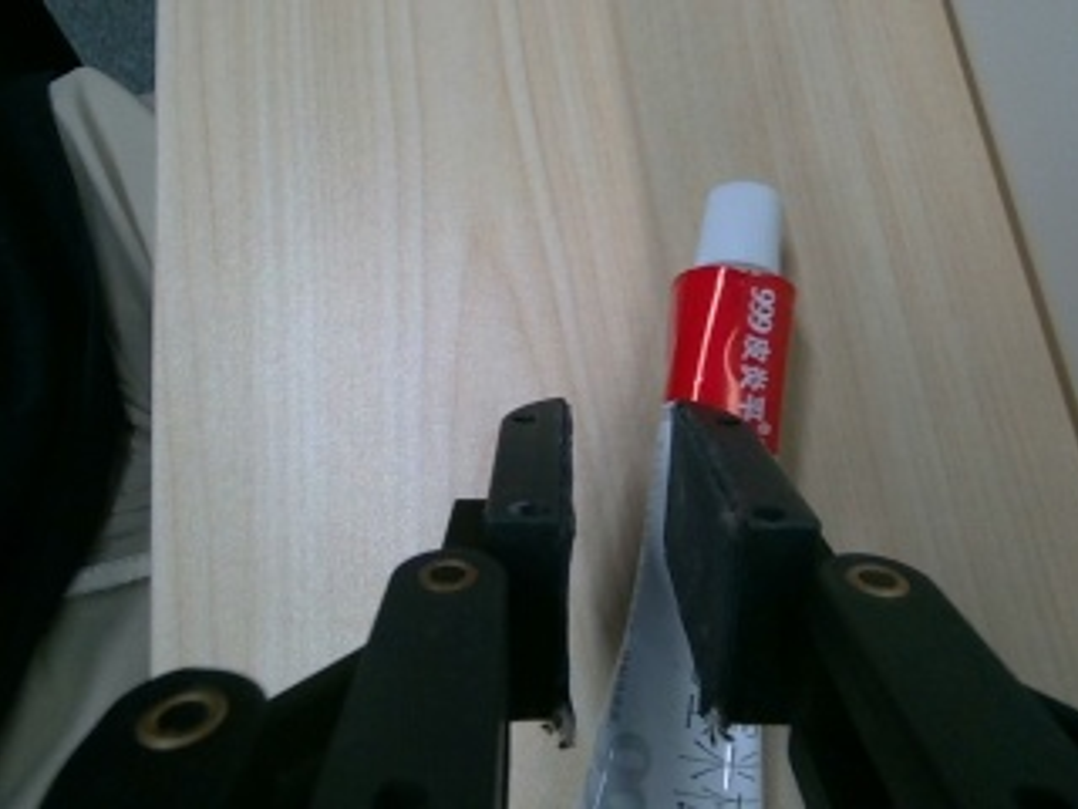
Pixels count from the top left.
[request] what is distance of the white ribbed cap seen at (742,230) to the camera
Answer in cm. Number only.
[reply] 12.6
